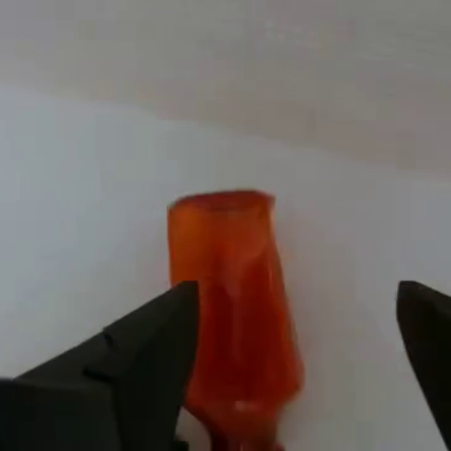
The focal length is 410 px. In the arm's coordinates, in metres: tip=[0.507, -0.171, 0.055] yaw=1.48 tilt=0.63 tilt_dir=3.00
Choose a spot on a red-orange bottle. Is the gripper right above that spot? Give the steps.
Red-orange bottle: at (229, 307)
Where the gripper would land: (287, 303)
Gap right in the image ≈ -0.019 m
Gap up in the image ≈ -0.002 m
Image right, in the arm's axes = (cos(yaw), sin(yaw)) = (cos(1.48), sin(1.48)) = (0.091, 0.996)
Image up, in the arm's axes = (-sin(yaw), cos(yaw)) = (-0.996, 0.091)
Move = gap right * image right + gap up * image up = -0.019 * (0.091, 0.996) + (-0.002) * (-0.996, 0.091) = (0.000, -0.019) m
Goal = tip + move = (0.507, -0.171) + (0.000, -0.019) = (0.507, -0.190) m
Length of the move = sqrt(0.000^2 + (-0.019)^2) = 0.019 m
Lined up (within 0.02 m)? 0.019 < 0.02, so yes
